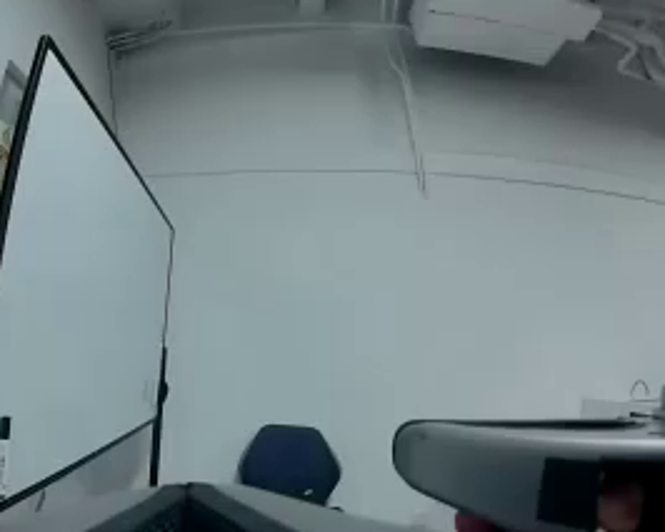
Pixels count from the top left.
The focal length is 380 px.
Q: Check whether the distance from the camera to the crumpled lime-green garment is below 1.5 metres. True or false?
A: No crumpled lime-green garment in this image
